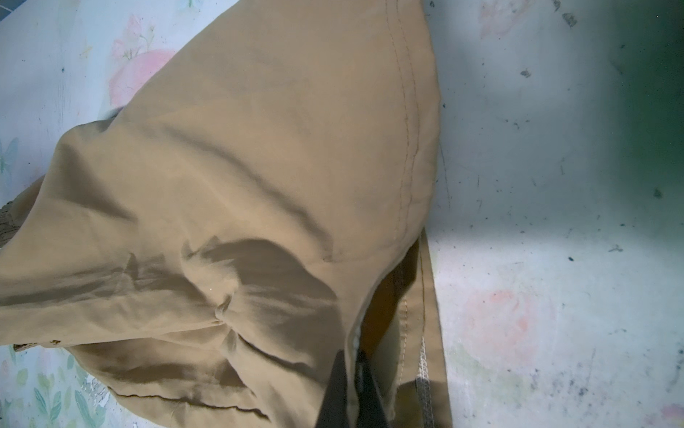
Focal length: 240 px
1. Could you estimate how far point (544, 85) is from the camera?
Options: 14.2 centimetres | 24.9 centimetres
14.2 centimetres
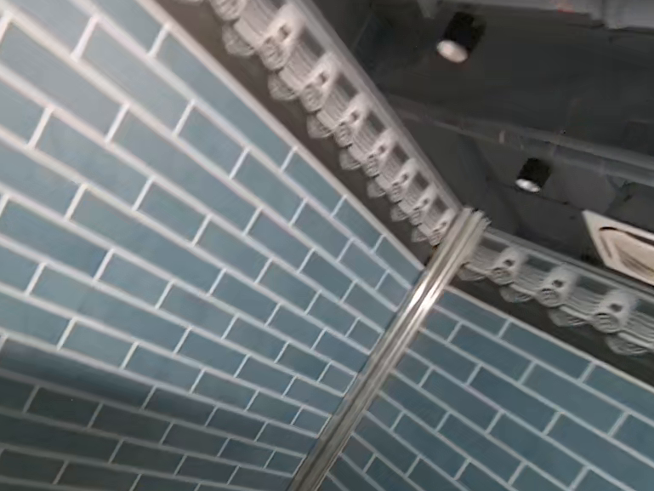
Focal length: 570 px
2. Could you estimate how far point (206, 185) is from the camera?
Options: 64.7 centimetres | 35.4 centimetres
64.7 centimetres
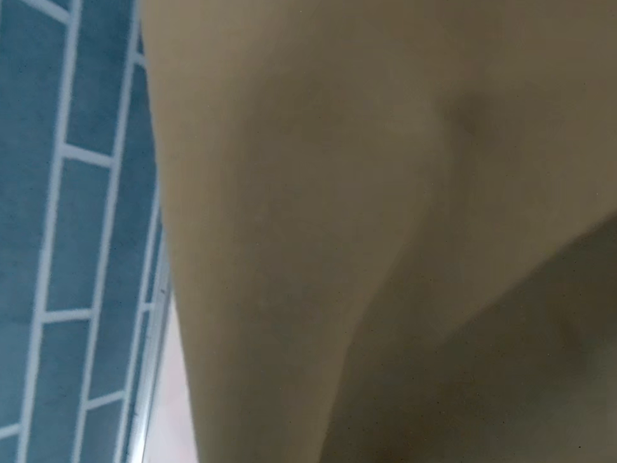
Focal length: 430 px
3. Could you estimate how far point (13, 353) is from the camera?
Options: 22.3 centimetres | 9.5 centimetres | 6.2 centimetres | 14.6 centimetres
22.3 centimetres
